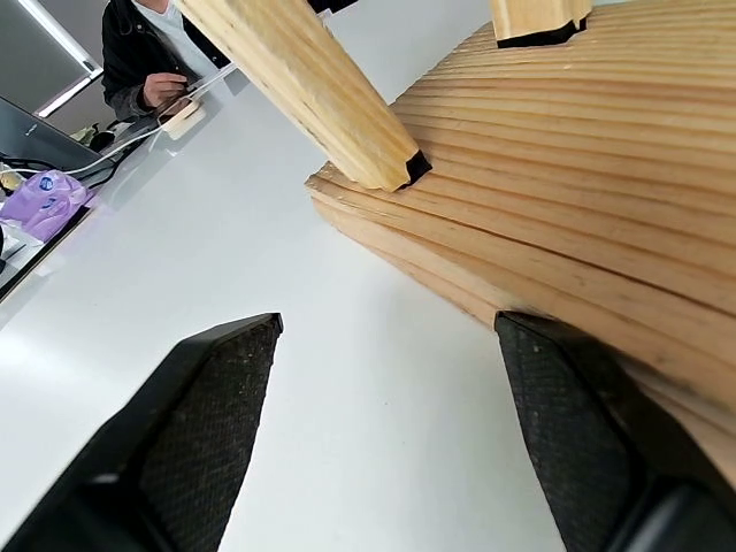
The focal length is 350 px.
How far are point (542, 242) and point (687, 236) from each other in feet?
0.101

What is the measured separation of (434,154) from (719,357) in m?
0.119

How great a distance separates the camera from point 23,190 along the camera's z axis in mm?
524

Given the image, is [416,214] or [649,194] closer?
[649,194]

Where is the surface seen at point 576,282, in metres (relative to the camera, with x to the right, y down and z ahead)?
(0.049, -0.004, 0.086)

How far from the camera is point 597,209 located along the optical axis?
0.304 ft

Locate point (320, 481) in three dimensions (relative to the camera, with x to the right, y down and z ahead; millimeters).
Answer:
(-19, 61, 116)

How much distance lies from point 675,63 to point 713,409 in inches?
4.67

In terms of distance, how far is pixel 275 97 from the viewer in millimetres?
129

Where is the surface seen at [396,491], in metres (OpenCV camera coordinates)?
(0.005, 0.058, 0.104)

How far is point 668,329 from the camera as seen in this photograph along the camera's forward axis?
70mm

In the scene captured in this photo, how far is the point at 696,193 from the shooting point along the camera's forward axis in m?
0.084

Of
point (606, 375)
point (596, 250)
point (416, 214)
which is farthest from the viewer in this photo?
point (416, 214)

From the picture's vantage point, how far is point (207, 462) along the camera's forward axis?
0.064 m

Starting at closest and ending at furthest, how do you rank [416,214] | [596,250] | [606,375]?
[606,375], [596,250], [416,214]

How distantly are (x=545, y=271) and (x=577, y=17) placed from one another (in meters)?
0.160

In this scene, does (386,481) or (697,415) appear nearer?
(697,415)

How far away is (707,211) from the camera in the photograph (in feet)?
0.263

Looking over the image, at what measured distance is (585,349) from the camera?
6.7 cm

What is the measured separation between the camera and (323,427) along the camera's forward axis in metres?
0.128

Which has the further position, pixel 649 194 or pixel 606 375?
pixel 649 194

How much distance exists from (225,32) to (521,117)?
106 mm

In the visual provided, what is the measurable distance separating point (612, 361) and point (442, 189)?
0.092 meters
